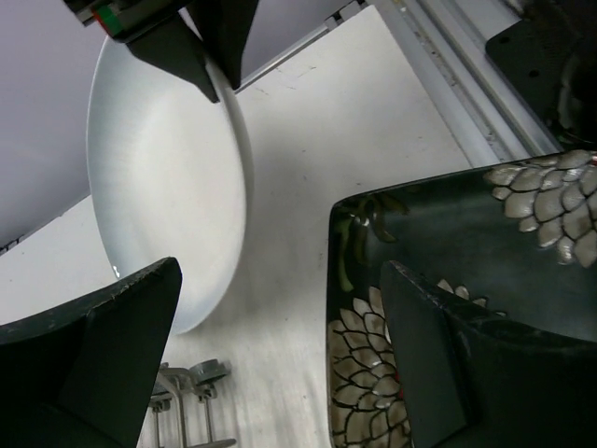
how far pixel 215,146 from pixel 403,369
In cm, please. 17.5cm
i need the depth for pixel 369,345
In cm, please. 25.5cm
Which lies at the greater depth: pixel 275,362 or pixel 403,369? Pixel 275,362
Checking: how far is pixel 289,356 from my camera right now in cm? 30.5cm
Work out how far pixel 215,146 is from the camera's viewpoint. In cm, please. 23.5cm
